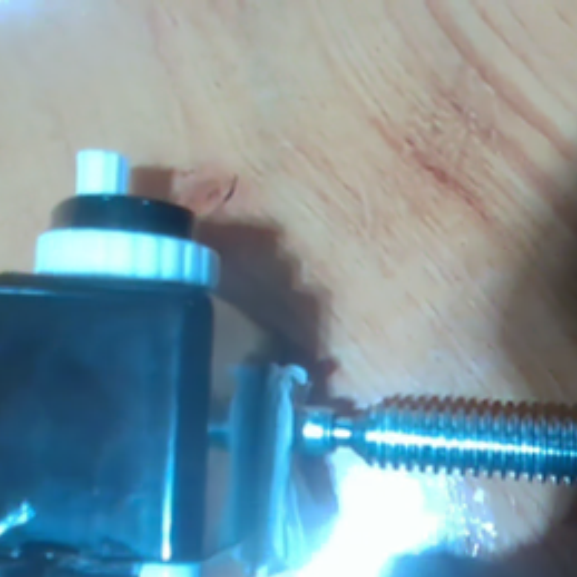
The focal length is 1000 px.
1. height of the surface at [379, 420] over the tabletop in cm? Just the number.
2.4
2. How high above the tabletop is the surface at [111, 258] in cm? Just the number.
7.7
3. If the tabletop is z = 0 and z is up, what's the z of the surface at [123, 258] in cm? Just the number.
7.7
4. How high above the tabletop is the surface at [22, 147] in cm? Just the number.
0.0
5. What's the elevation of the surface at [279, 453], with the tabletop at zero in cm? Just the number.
3.8
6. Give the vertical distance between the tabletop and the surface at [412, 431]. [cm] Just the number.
2.5
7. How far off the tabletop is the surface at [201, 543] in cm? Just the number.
8.0
